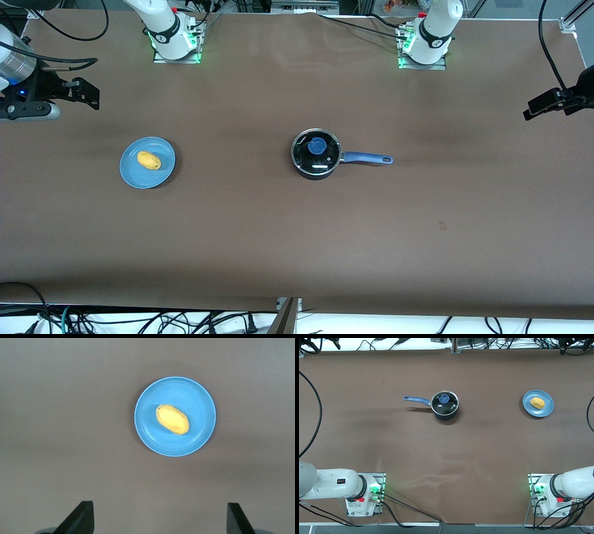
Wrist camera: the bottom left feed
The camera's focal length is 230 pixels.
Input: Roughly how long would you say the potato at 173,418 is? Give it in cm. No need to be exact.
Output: 9 cm
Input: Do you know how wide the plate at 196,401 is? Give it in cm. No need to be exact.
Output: 20 cm
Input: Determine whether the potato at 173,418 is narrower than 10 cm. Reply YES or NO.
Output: YES
